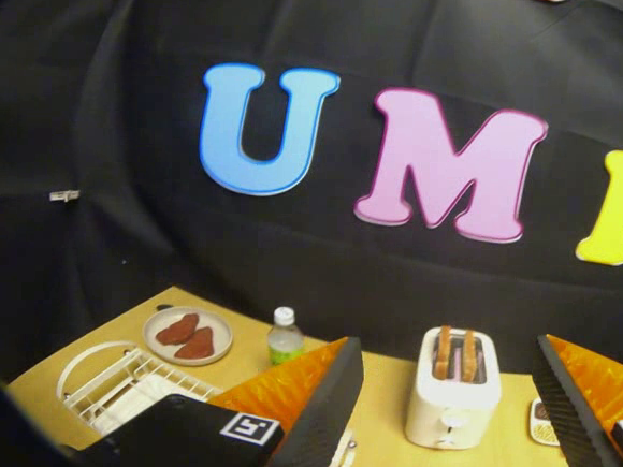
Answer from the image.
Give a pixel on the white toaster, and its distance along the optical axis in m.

<454, 389>, 0.393 metres

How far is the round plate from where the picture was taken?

about 0.676 metres

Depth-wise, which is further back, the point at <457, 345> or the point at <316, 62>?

the point at <316, 62>

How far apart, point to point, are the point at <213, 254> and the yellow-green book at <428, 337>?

The camera can't see the yellow-green book from here.

